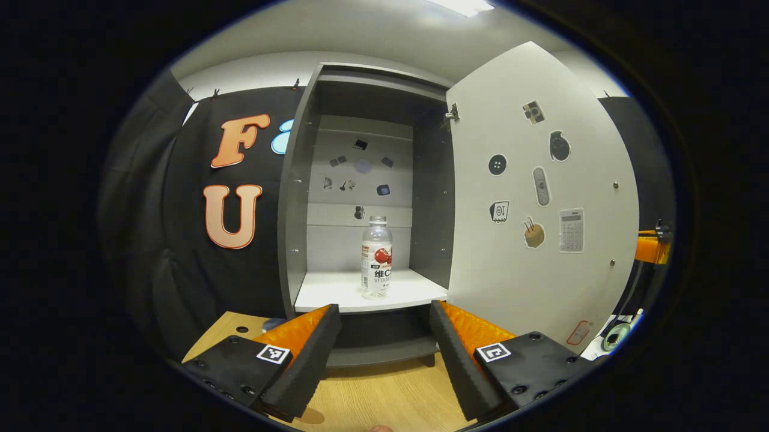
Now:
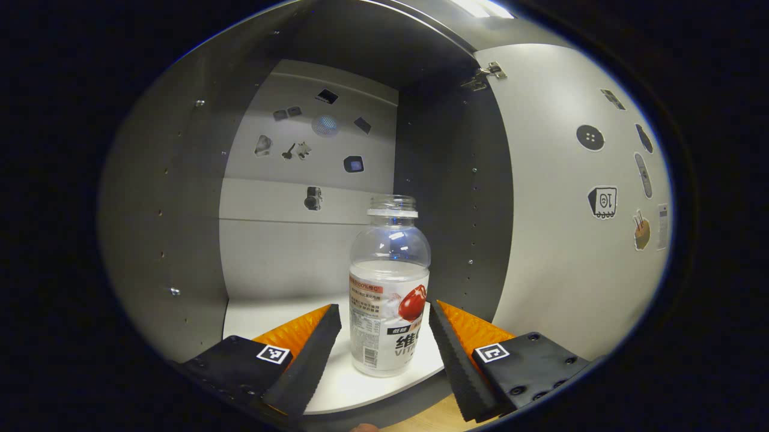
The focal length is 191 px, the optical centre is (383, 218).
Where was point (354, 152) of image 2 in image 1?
[383, 182]
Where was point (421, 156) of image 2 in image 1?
[423, 182]
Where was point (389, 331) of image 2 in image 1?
[371, 266]
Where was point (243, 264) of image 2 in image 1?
[319, 249]
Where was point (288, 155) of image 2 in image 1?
[343, 188]
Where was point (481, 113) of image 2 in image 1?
[449, 152]
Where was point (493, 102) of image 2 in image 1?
[451, 142]
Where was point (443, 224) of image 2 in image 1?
[432, 226]
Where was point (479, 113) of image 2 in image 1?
[448, 152]
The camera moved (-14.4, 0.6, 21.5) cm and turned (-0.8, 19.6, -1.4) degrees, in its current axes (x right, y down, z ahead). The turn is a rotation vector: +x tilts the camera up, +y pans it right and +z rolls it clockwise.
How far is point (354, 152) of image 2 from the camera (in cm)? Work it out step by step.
In image 1: (383, 182)
Lens distortion: too large to triangulate
Depth by eye ≈ 36.1 cm
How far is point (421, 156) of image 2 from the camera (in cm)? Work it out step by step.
In image 1: (423, 182)
Lens distortion: too large to triangulate
Depth by eye ≈ 35.2 cm
